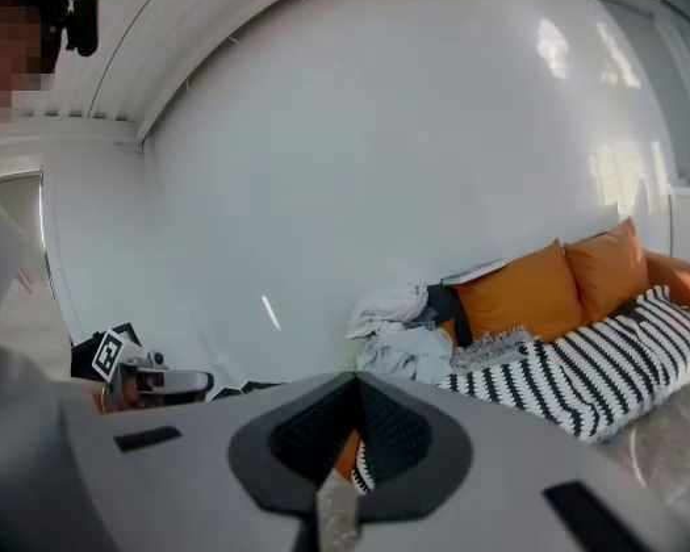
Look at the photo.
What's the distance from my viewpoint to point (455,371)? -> Depth: 58.4 centimetres.
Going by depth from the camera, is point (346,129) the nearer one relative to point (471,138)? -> No
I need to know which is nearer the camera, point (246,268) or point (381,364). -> That's point (381,364).
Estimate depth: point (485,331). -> Roughly 63.2 centimetres from the viewpoint.
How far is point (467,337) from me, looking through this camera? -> 73.1 centimetres, roughly.
